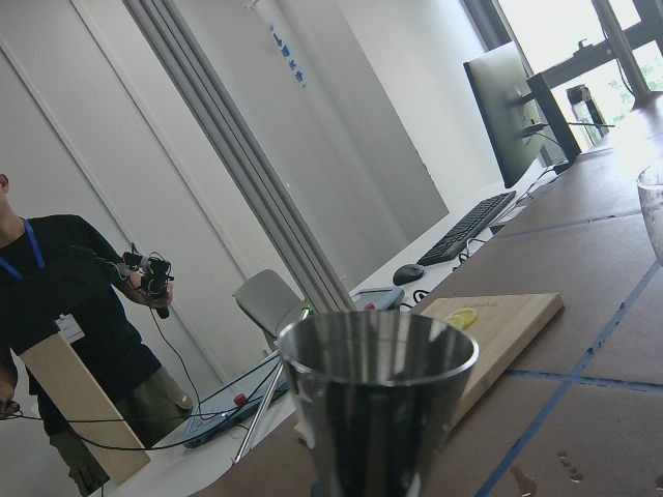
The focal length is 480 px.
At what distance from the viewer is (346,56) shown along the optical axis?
2594mm

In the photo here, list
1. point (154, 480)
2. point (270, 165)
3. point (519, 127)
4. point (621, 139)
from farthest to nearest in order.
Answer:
point (519, 127)
point (621, 139)
point (154, 480)
point (270, 165)

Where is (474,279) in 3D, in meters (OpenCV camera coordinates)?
(0.256, 0.050, 0.862)

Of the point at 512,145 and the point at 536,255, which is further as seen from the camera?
the point at 512,145

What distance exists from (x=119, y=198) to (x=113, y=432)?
5.232ft

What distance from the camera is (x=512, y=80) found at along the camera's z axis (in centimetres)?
131.8

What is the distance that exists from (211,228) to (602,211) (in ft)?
7.154

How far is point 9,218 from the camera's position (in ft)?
5.101

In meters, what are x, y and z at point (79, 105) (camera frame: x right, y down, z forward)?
(-1.284, -0.744, 2.443)

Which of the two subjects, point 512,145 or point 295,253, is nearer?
point 295,253

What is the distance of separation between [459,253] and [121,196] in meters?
1.845

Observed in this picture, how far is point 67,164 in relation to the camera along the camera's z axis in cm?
238.2

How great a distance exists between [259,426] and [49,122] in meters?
2.083

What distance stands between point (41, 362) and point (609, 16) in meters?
1.750

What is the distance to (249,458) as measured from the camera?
0.706 m

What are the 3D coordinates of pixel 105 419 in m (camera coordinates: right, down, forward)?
(-0.546, 0.407, 1.159)

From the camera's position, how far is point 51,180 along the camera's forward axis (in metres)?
2.338

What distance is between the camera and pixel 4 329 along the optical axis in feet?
3.577

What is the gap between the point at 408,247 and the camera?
1748 millimetres

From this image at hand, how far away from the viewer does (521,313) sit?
624 millimetres

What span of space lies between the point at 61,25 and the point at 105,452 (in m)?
2.267

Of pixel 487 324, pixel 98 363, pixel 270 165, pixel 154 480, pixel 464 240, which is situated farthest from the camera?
pixel 98 363

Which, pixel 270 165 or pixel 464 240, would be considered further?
pixel 464 240
